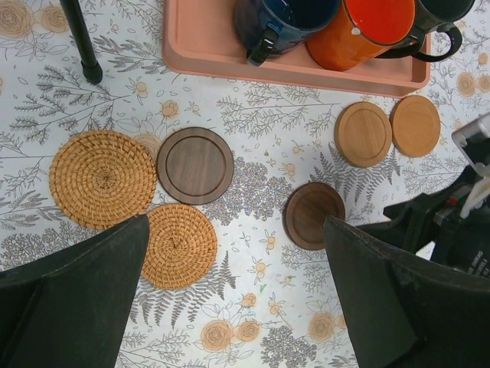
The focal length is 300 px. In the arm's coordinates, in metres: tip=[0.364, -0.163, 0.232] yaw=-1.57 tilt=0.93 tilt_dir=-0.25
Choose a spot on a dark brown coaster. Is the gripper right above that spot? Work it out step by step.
Dark brown coaster: pixel (194, 164)
Going straight down, the gripper lands at: (181, 204)
Gap right in the image ≈ 0.015 m
Gap up in the image ≈ 0.045 m
Image right, in the arm's axes = (cos(yaw), sin(yaw)) = (cos(-1.57), sin(-1.57)) = (0.001, -1.000)
Image up, in the arm's axes = (-sin(yaw), cos(yaw)) = (1.000, 0.001)
Move = gap right × image right + gap up × image up = 0.015 × (0.001, -1.000) + 0.045 × (1.000, 0.001) = (0.045, -0.015) m
Target = tip + move = (0.364, -0.163) + (0.045, -0.015) = (0.409, -0.178) m
Length of the move = √(0.045² + (-0.015)²) = 0.047 m
Lined up (within 0.02 m)? 0.047 ≥ 0.02, so no
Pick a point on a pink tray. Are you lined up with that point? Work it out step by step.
Pink tray: pixel (201, 45)
Going straight down, the gripper lands at: (181, 204)
Gap right in the image ≈ 0.019 m
Gap up in the image ≈ 0.179 m
Image right, in the arm's axes = (cos(yaw), sin(yaw)) = (cos(-1.57), sin(-1.57)) = (0.001, -1.000)
Image up, in the arm's axes = (-sin(yaw), cos(yaw)) = (1.000, 0.001)
Move = gap right × image right + gap up × image up = 0.019 × (0.001, -1.000) + 0.179 × (1.000, 0.001) = (0.179, -0.019) m
Target = tip + move = (0.364, -0.163) + (0.179, -0.019) = (0.543, -0.182) m
Length of the move = √(0.179² + (-0.019)²) = 0.180 m
Lined up (within 0.02 m)? 0.180 ≥ 0.02, so no
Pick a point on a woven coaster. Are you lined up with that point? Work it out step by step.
Woven coaster: pixel (102, 174)
Going straight down, the gripper lands at: (181, 204)
Gap right in the image ≈ -0.084 m
Gap up in the image ≈ 0.032 m
Image right, in the arm's axes = (cos(yaw), sin(yaw)) = (cos(-1.57), sin(-1.57)) = (0.001, -1.000)
Image up, in the arm's axes = (-sin(yaw), cos(yaw)) = (1.000, 0.001)
Move = gap right × image right + gap up × image up = -0.084 × (0.001, -1.000) + 0.032 × (1.000, 0.001) = (0.032, 0.084) m
Target = tip + move = (0.364, -0.163) + (0.032, 0.084) = (0.396, -0.079) m
Length of the move = √(0.032² + 0.084²) = 0.090 m
Lined up (within 0.02 m)? 0.090 ≥ 0.02, so no
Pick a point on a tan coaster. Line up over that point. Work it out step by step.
Tan coaster: pixel (416, 120)
Going straight down, the gripper lands at: (181, 204)
Gap right in the image ≈ 0.336 m
Gap up in the image ≈ 0.118 m
Image right, in the arm's axes = (cos(yaw), sin(yaw)) = (cos(-1.57), sin(-1.57)) = (0.001, -1.000)
Image up, in the arm's axes = (-sin(yaw), cos(yaw)) = (1.000, 0.001)
Move = gap right × image right + gap up × image up = 0.336 × (0.001, -1.000) + 0.118 × (1.000, 0.001) = (0.118, -0.336) m
Target = tip + move = (0.364, -0.163) + (0.118, -0.336) = (0.482, -0.499) m
Length of the move = √(0.118² + (-0.336)²) = 0.356 m
Already lined up (within 0.02 m)? 0.356 ≥ 0.02, so no
